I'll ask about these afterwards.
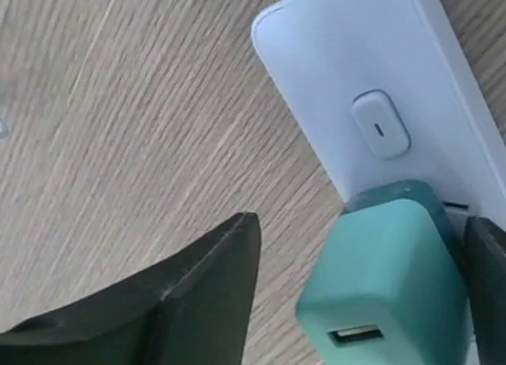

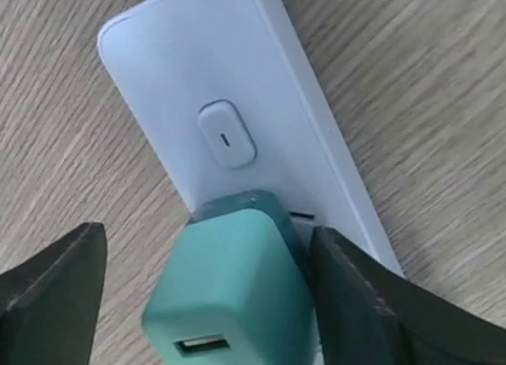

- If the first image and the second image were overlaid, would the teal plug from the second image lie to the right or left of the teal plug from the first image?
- Left
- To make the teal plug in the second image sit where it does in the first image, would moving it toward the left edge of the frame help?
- No
